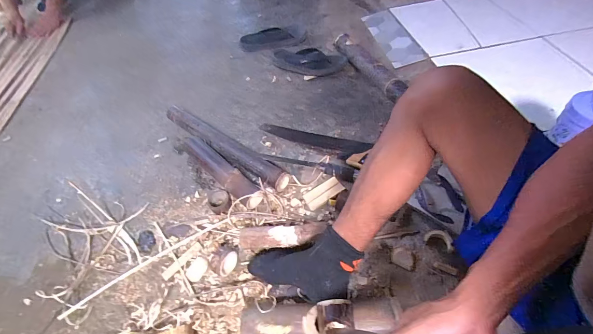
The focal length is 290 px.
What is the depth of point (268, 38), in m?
1.201
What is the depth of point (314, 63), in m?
1.083
